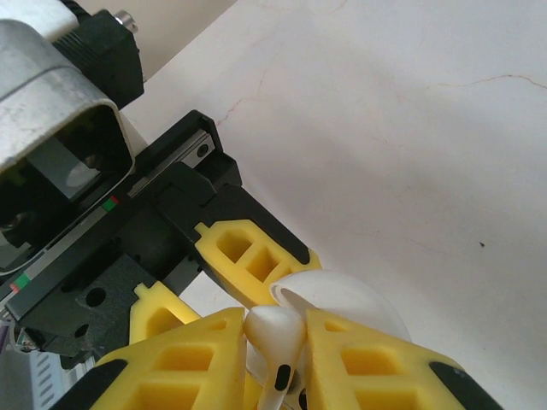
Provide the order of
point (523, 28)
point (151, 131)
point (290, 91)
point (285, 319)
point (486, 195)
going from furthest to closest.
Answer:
1. point (151, 131)
2. point (290, 91)
3. point (523, 28)
4. point (486, 195)
5. point (285, 319)

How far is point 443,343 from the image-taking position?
218 millimetres

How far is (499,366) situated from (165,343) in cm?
21.9

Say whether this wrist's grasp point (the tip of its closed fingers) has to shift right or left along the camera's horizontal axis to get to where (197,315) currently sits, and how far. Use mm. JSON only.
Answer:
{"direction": "left", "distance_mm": 24}

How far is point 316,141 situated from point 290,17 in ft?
0.709

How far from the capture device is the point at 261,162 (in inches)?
13.86

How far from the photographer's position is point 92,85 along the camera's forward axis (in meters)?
0.062

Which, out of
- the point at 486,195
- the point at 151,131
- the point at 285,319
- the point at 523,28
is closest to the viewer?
the point at 285,319

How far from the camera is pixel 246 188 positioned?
346 millimetres

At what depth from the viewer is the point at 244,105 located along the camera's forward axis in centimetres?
40.3

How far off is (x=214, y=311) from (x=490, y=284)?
215 mm

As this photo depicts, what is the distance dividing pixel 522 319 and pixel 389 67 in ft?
0.822

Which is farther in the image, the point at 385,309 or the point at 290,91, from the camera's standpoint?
the point at 290,91

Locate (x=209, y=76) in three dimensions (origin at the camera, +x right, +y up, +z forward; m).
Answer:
(-0.084, 0.176, 0.461)

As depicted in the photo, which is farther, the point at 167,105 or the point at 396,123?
the point at 167,105

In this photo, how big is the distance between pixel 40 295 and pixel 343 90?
12.72 inches

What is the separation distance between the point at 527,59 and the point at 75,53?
34.3 cm

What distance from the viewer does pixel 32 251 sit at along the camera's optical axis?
10.7 centimetres

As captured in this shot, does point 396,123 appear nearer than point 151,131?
Yes

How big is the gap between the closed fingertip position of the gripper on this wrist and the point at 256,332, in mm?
13

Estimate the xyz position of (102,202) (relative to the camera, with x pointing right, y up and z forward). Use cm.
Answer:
(-5.8, 0.0, 11.4)

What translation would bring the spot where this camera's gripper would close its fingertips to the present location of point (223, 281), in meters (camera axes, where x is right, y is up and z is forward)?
(-0.018, 0.007, 0.021)

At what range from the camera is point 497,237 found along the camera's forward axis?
23.1 centimetres

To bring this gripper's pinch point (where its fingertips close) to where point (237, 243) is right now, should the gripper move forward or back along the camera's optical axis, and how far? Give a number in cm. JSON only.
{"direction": "forward", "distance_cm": 2.1}

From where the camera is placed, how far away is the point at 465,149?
0.267m

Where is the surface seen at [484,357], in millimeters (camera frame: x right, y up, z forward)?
(133, -96, 206)

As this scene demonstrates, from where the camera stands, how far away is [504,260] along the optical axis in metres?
0.223
